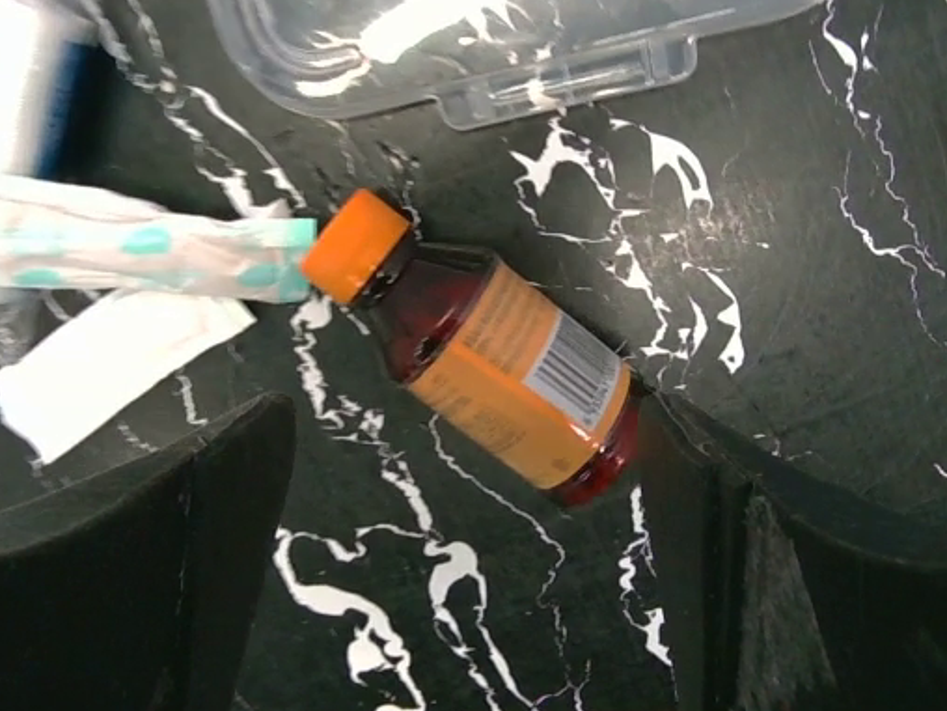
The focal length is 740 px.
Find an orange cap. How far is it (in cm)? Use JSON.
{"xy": [364, 232], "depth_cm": 18.3}
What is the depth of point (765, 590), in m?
0.082
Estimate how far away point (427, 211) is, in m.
0.215
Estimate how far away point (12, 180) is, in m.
0.182
